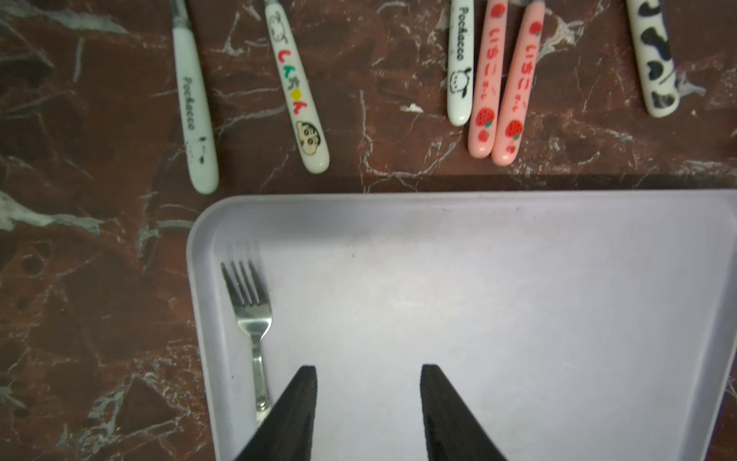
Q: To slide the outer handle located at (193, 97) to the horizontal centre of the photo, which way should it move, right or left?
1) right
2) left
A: 1) right
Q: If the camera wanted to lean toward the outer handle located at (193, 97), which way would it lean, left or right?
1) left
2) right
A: 1) left
